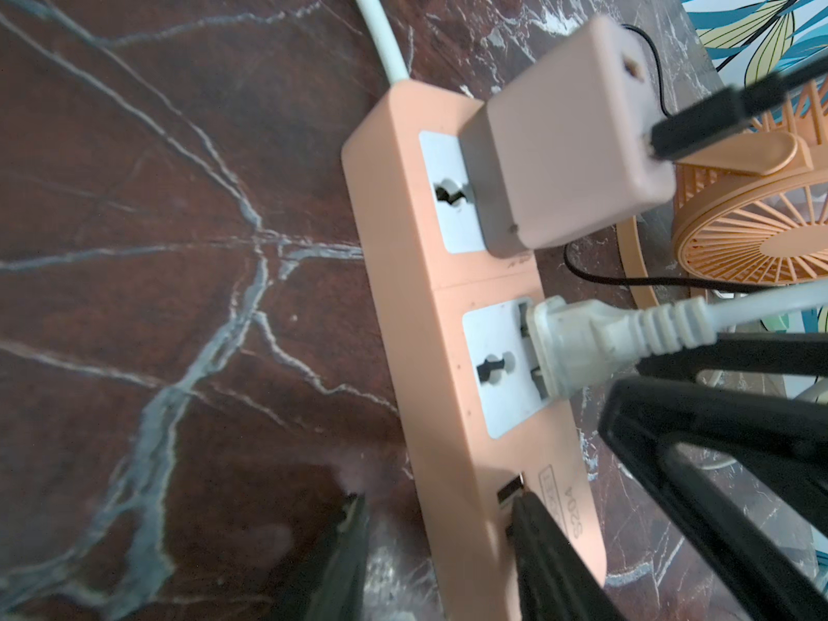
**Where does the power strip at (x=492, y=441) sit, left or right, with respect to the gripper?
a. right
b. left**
a

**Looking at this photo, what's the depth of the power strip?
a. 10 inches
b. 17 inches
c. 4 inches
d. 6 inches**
c

